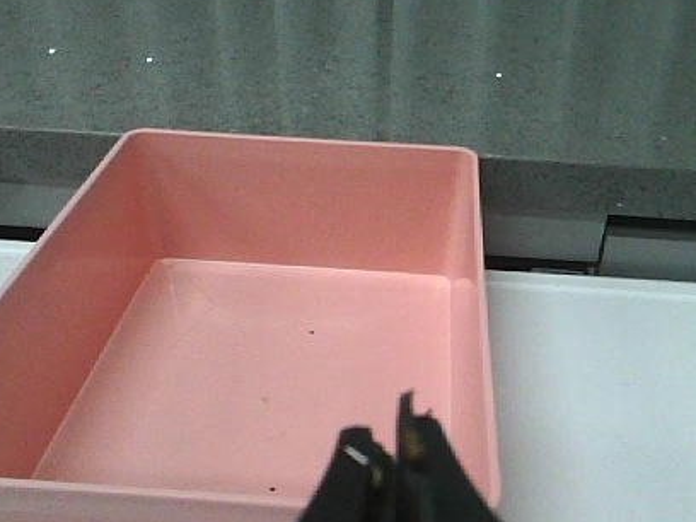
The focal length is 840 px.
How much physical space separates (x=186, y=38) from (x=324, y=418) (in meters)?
0.435

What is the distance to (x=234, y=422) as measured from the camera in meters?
0.478

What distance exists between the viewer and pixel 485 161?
58.1cm

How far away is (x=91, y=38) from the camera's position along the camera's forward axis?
0.766 m

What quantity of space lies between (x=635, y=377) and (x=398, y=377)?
14.8 cm

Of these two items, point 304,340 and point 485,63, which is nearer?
point 304,340

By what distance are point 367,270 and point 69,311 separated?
0.709ft

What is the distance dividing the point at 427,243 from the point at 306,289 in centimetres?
9.2

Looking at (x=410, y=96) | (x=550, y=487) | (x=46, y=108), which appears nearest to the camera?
(x=550, y=487)

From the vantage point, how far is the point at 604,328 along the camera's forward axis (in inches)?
22.14

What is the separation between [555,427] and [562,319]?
10.7cm

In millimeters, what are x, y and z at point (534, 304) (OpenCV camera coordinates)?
(131, 30, 584)

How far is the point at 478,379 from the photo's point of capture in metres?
0.379

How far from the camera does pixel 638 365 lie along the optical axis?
52.8cm

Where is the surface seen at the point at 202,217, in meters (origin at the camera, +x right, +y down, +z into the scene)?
(-0.103, -0.031, 0.600)

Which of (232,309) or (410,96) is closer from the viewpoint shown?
(232,309)

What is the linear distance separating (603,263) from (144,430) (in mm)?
352

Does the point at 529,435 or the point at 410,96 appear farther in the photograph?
the point at 410,96

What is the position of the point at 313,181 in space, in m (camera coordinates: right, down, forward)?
(-0.024, -0.054, 0.576)

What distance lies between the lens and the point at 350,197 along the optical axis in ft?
1.901

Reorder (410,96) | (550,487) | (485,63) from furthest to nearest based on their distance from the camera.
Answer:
1. (485,63)
2. (410,96)
3. (550,487)

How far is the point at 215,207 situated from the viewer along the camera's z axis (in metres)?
0.594

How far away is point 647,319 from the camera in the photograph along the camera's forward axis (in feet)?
1.871
